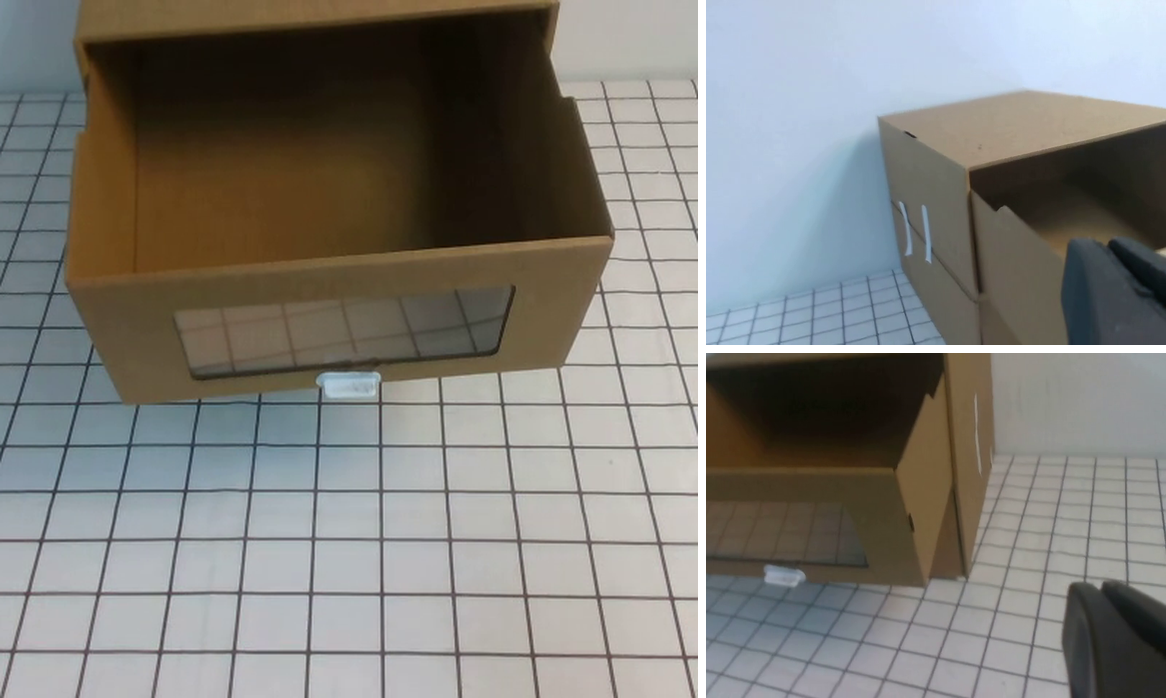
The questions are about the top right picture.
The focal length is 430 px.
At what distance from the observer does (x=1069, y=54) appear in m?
0.715

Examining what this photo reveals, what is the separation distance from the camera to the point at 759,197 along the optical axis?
0.674 meters

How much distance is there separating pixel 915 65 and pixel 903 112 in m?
0.072

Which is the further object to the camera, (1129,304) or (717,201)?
(717,201)

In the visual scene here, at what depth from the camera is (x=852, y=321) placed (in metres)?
0.666

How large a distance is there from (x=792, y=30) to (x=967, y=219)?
1.269 ft

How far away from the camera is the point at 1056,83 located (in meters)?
0.728

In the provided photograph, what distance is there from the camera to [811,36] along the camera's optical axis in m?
0.609

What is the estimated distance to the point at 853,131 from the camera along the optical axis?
672 mm

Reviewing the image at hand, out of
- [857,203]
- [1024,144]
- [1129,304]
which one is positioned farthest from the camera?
[857,203]

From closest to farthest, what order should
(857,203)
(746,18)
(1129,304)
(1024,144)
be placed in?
(1129,304), (1024,144), (746,18), (857,203)

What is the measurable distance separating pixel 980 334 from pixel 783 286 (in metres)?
0.422

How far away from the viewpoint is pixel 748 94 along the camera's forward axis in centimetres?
61.6

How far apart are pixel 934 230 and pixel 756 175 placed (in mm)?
320

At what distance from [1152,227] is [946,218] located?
227mm

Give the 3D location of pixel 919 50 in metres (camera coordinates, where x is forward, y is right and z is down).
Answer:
(0.652, -0.017, -0.192)

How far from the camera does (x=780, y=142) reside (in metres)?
0.652

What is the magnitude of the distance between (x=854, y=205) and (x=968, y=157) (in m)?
0.370

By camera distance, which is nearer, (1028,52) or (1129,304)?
(1129,304)

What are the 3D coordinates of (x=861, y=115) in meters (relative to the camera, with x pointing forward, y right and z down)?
(0.667, -0.107, -0.096)

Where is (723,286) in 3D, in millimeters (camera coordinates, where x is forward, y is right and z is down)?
(715, -338, 177)

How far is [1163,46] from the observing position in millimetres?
754
